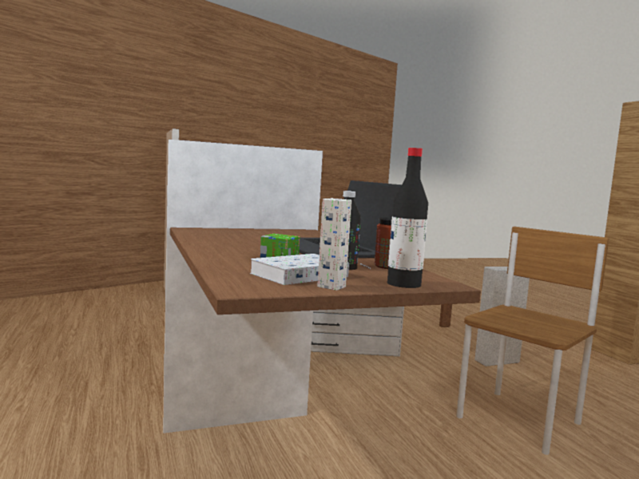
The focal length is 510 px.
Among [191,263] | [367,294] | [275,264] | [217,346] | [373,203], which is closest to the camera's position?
[367,294]

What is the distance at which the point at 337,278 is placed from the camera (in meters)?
1.030

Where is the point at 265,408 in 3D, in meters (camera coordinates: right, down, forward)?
(-0.228, 0.713, 2.134)

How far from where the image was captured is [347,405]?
2321mm

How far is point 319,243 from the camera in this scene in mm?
1611

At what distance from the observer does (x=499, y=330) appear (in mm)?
2102

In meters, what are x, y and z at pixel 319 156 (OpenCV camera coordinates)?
(-0.002, -0.339, 2.055)

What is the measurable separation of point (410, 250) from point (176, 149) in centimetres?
111.4

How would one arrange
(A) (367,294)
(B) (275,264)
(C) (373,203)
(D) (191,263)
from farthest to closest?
(C) (373,203)
(D) (191,263)
(B) (275,264)
(A) (367,294)

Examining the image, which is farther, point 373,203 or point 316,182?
point 316,182

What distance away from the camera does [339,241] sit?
1.020 metres

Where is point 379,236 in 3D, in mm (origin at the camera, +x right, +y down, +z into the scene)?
(155, -7, 1302)

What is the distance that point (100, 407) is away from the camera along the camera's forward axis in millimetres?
2168

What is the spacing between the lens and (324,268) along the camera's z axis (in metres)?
1.043

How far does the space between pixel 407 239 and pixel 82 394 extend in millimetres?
1867

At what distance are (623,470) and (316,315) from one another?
1.616 metres

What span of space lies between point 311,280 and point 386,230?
0.286m

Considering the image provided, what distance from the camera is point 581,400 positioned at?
225.9 cm

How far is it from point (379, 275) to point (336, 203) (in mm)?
276

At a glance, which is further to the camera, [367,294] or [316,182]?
[316,182]

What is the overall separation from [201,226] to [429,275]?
99.5 centimetres

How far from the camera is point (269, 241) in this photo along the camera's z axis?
1309 mm
